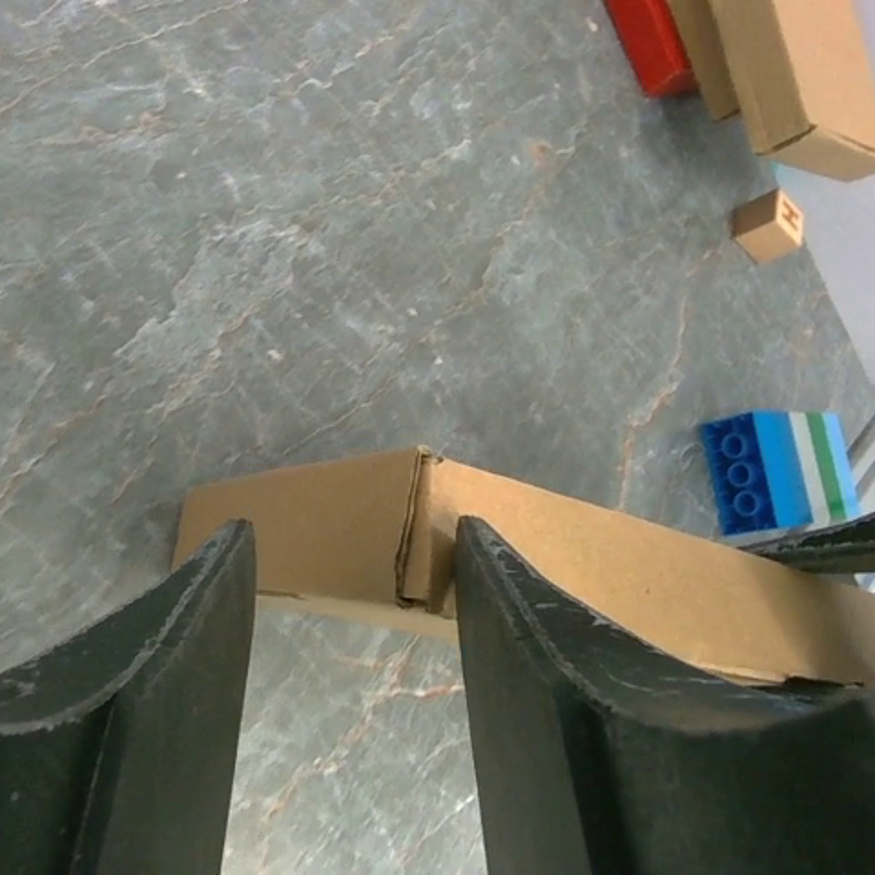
Suppose you trimmed away the right half of the picture. Would most of the cardboard at [766, 219] remain? Return JSON.
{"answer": "no"}
From the middle of the image, which direction, left or right, should a sideways sweep go so that it reaches the border having never met the cardboard at [766, 219]? Return JSON.
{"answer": "left"}
